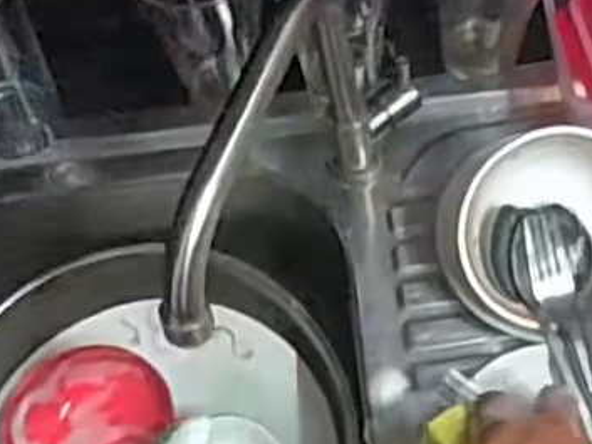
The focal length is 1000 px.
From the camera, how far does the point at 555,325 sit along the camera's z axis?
0.599 m

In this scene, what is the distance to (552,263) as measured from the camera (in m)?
0.605

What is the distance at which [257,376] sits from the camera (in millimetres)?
747

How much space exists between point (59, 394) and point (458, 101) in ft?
1.144

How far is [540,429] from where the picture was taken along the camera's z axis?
481mm

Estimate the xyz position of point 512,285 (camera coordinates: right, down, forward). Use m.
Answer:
(0.135, 0.040, 0.610)

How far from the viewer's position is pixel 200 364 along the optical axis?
2.442ft

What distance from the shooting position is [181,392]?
0.735 m

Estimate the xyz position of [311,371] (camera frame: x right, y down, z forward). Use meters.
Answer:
(0.013, 0.109, 0.746)

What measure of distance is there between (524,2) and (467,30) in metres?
0.052

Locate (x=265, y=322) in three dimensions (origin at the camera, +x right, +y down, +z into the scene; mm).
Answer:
(-21, 75, 764)

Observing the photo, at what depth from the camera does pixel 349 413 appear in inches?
28.12

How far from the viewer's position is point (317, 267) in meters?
0.807

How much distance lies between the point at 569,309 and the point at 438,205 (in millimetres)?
110

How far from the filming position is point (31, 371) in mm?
737
